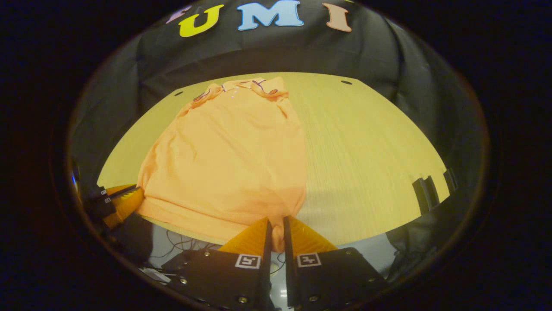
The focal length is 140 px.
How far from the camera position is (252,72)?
588 millimetres

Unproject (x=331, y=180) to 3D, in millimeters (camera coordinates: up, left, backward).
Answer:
(-34, -79, -185)

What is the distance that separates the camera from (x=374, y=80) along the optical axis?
50.5 centimetres

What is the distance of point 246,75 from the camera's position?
577mm

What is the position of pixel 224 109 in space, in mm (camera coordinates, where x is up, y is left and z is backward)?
(146, 132, -318)

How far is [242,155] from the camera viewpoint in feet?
0.703

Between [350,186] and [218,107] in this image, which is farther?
[218,107]

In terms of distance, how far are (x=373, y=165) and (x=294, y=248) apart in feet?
0.664

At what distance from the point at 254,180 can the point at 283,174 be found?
41 mm

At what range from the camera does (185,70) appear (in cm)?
52.0

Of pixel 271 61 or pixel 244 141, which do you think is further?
pixel 271 61

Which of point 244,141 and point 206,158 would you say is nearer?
point 206,158

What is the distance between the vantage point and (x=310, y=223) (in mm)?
148

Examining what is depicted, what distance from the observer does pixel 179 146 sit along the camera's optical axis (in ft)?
0.749

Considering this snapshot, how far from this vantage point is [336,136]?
244 millimetres

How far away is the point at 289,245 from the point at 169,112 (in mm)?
563

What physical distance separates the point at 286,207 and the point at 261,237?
0.066m

